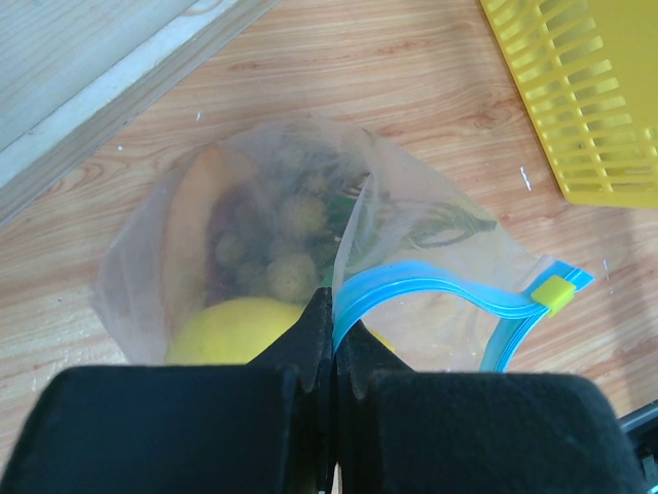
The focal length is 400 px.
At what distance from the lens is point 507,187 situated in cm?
40.5

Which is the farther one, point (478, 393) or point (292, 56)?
point (292, 56)

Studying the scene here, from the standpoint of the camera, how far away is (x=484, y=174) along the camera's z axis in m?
0.397

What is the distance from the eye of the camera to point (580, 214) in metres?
0.433

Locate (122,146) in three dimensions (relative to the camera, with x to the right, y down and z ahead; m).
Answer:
(-0.164, -0.080, 0.307)

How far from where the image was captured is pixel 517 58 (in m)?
0.372

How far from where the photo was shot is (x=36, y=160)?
0.247m

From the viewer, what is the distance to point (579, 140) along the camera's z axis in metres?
0.359

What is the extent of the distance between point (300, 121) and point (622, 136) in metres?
0.262

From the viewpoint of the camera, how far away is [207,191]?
1.058ft

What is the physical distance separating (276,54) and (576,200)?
1.054ft

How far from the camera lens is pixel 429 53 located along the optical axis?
37.7cm

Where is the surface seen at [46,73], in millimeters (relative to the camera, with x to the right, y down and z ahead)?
(-208, -128, 286)

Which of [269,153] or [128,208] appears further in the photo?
[269,153]

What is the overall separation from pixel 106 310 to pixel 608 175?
17.10 inches

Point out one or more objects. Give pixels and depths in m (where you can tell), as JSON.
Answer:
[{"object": "yellow fruit", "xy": [231, 329]}, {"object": "clear zip-top bag", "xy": [411, 256]}, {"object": "blue zipper strip", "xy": [431, 283]}, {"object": "yellow slider", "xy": [555, 294]}, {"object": "basket wall", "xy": [586, 93], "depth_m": 0.328}]

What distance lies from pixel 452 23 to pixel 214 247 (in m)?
0.308

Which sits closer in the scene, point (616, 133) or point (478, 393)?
point (478, 393)
